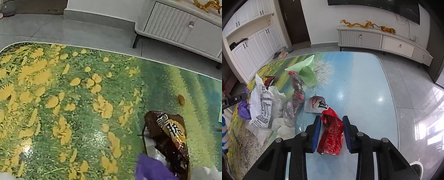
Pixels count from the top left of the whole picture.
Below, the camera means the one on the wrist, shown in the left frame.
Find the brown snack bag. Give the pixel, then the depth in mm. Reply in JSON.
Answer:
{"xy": [171, 143], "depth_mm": 161}

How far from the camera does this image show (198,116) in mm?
237

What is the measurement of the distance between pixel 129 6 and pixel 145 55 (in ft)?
1.562

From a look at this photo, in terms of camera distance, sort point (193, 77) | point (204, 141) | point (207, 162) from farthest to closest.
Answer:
point (193, 77), point (204, 141), point (207, 162)

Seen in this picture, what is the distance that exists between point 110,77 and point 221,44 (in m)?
1.281

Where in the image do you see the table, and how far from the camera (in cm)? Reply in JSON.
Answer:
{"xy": [30, 102], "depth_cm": 21.1}

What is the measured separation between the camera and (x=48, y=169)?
0.508ft

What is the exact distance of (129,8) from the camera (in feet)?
4.840

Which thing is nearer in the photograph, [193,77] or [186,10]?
[193,77]

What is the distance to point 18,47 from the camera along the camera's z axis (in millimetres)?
294

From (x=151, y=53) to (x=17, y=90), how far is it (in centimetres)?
124.7

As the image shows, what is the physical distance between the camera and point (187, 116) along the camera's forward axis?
234mm

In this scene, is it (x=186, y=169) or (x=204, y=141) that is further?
(x=204, y=141)

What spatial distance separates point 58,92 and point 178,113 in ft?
0.499

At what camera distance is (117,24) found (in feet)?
5.158

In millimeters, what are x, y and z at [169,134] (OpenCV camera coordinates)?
(53, 40, 167)

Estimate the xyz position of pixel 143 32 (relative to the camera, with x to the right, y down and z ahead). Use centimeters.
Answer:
(19.7, -39.6, 128.4)

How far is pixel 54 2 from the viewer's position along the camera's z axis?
1.898 metres

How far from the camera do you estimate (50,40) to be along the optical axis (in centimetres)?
127.8
